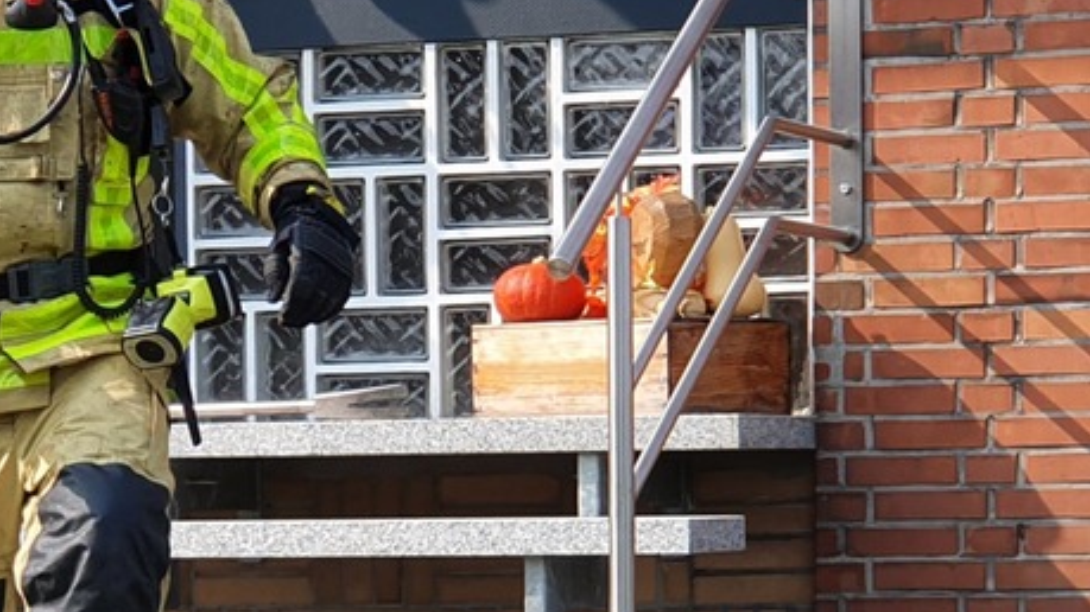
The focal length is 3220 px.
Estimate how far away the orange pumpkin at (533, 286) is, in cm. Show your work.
Edge pixels: (492, 289), (585, 289)
True size: about 23.9 cm
Size in pixels = 585 - 492 = 93 px
Distance from the camera = focal length * true size / size in pixels = 3220 * 23.9 / 93 = 827.5 cm
